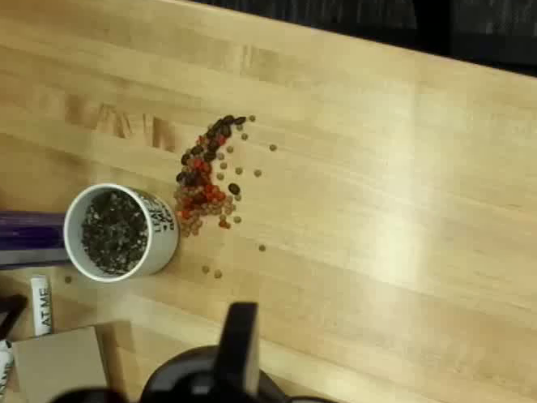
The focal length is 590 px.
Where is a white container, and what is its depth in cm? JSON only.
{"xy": [161, 225], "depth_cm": 49.2}
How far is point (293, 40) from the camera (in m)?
0.499
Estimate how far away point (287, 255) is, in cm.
50.8
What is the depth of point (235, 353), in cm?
12.5
